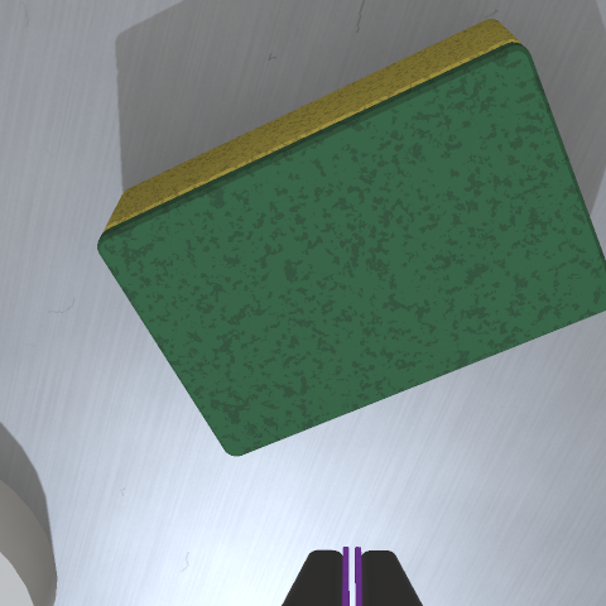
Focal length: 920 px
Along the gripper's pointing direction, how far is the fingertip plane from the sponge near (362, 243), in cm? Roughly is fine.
10 cm
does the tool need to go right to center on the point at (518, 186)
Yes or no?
Yes
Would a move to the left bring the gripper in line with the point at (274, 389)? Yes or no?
Yes
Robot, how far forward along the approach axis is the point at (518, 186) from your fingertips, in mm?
106 mm
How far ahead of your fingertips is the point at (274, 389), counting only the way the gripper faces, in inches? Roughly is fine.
4 in
